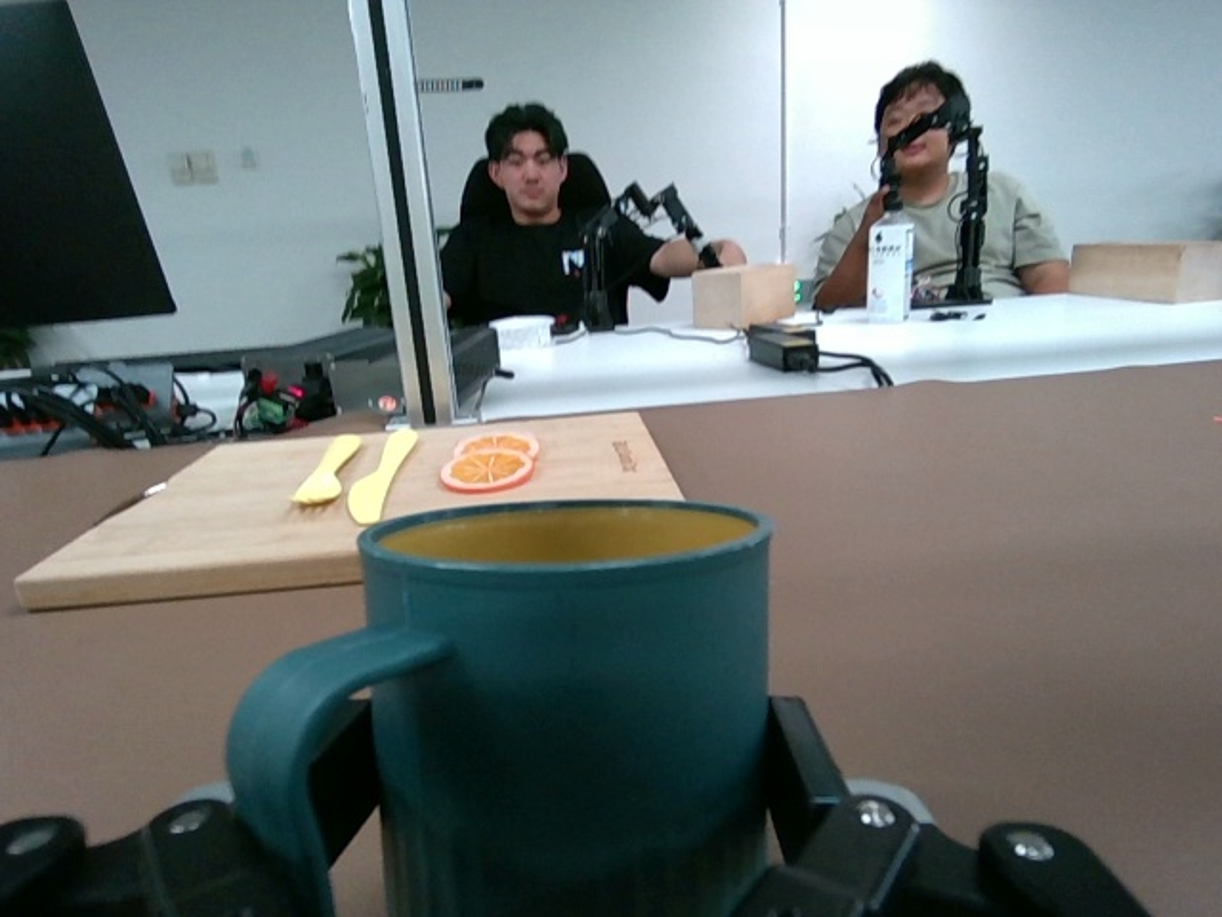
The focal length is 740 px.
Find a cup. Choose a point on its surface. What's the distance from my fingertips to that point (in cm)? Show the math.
Where the fingertips would meet: at (570, 746), depth ≈ 16.4 cm
Cup: at (562, 658), depth ≈ 10.4 cm
Forward = object depth - fingertip depth = 10.4 - 16.4 = -6.0 cm
Right of the fingertips ≈ 0.3 cm
Down from the fingertips ≈ -3.5 cm
Distance = sqrt(forward^2 + right^2 + down^2) = sqrt((-6.0)^2 + 0.3^2 + (-3.5)^2) = 7.0 cm
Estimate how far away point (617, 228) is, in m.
1.625
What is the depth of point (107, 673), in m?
0.294
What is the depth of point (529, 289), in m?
1.889
